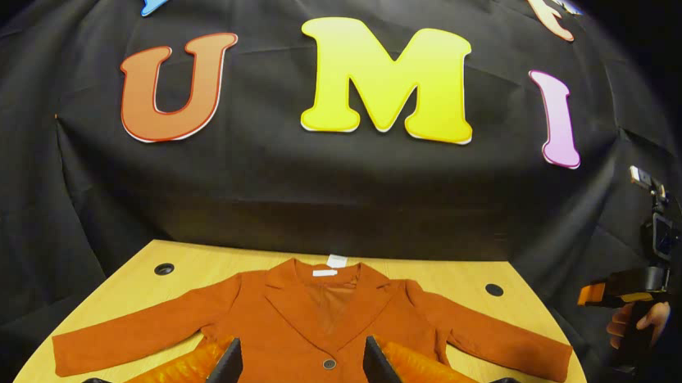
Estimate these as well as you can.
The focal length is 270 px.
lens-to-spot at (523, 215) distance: 0.55 m.
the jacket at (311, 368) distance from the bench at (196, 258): 0.44 m.
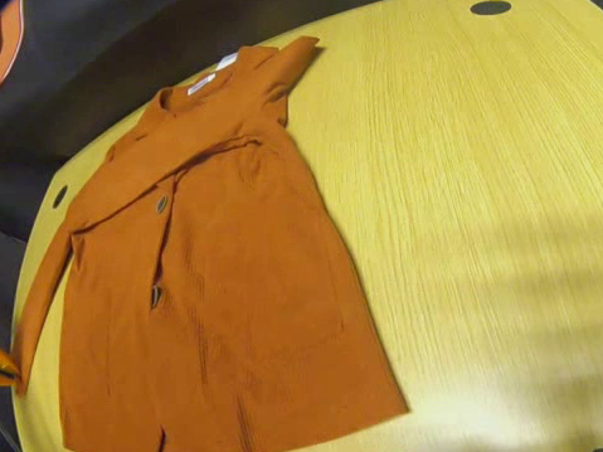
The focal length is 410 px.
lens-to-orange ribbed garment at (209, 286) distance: 0.37 m.
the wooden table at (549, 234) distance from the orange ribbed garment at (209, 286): 0.30 m.
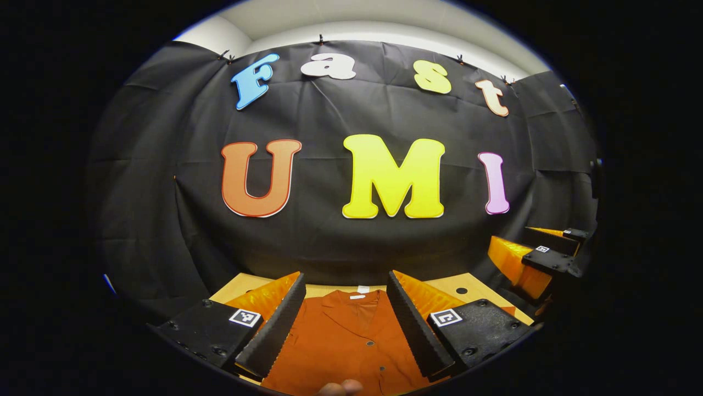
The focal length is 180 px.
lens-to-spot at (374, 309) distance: 0.46 m.
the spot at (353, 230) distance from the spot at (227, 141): 0.59 m.
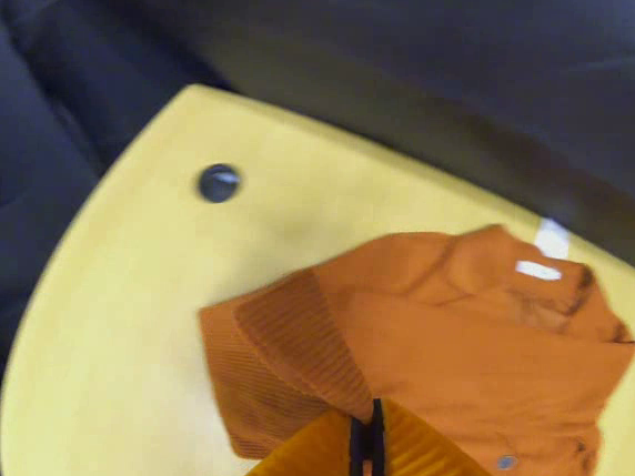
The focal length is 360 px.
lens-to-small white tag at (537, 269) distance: 0.32 m.
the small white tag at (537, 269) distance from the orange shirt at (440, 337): 0.14 m.
